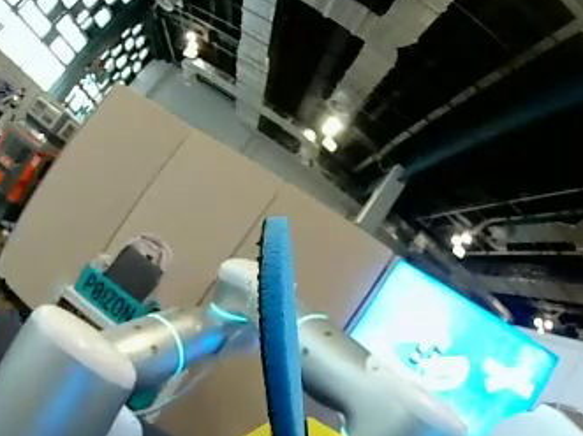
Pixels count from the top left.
From the camera's point of view, is the surface at (314, 210) more than 5 meters away? Answer in JSON.
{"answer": false}
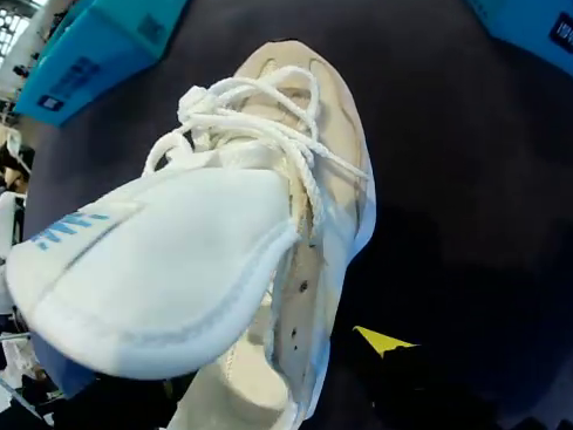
From the camera's point of view, is the surface at (83, 130) more than 0.16 meters away? Answer in JSON.
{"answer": true}
